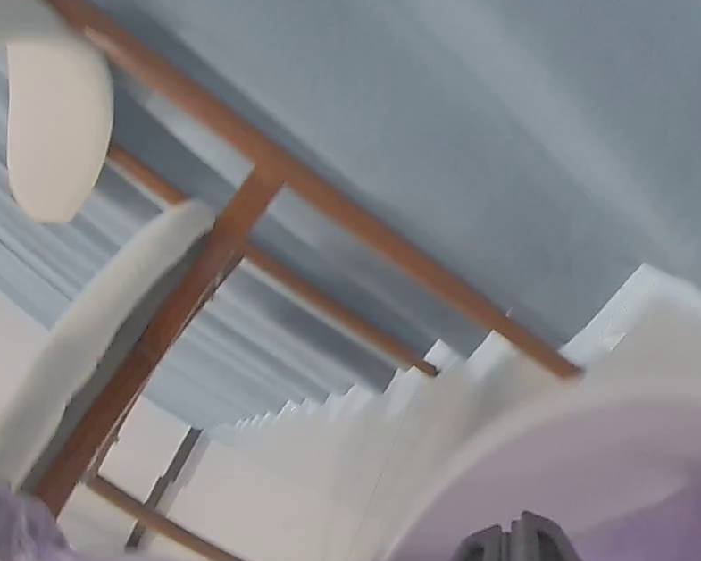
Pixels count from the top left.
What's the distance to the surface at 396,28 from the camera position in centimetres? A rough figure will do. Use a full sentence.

The distance between the lens and the surface at 396,28 is 36 centimetres.

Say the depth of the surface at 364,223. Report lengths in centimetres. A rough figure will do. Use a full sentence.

From the viewpoint of this photo, the surface at 364,223 is 39 centimetres away.

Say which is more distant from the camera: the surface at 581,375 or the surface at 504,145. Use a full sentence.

When the surface at 581,375 and the surface at 504,145 are compared by camera distance, the farther is the surface at 581,375.

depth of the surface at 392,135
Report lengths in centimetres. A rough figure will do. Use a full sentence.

Measured from the camera, the surface at 392,135 is 39 centimetres away.

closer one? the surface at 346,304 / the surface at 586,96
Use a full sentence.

Checking the surface at 346,304 against the surface at 586,96, the one with less depth is the surface at 586,96.

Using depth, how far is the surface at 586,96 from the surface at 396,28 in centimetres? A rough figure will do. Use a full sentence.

The distance from the surface at 586,96 to the surface at 396,28 is 19 centimetres.

